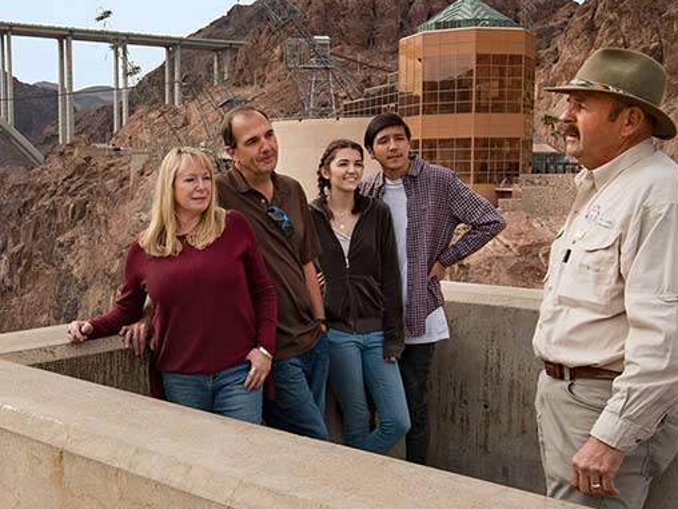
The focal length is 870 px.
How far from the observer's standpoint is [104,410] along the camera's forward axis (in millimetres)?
2452

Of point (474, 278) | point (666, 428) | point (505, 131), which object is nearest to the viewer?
point (666, 428)

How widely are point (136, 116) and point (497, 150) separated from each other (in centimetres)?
3858

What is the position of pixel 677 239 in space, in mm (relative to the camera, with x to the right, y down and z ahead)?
(802, -35, 2067)

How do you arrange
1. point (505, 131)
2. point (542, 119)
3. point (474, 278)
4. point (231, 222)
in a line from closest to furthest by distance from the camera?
point (231, 222), point (474, 278), point (505, 131), point (542, 119)

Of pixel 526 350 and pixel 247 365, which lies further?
pixel 526 350

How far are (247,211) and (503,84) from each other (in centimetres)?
2299

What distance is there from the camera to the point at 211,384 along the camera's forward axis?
3013mm

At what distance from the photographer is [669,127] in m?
2.35

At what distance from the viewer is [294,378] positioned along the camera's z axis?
3313mm

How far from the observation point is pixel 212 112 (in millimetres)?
55205

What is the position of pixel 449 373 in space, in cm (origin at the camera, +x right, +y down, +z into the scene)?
(54, 58, 428)

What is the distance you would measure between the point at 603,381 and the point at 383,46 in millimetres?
64597

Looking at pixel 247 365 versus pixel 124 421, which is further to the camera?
pixel 247 365

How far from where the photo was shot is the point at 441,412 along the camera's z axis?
4324 mm

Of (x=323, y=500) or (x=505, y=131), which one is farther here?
(x=505, y=131)

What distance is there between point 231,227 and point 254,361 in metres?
0.47

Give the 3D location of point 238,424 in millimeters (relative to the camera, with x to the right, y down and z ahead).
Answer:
(-274, 461, 2367)

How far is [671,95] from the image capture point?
3234 centimetres

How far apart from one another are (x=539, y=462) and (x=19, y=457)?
247cm

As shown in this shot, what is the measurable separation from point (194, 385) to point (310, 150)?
2472cm

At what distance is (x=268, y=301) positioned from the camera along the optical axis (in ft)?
10.2

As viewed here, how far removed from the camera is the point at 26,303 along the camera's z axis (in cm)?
4624
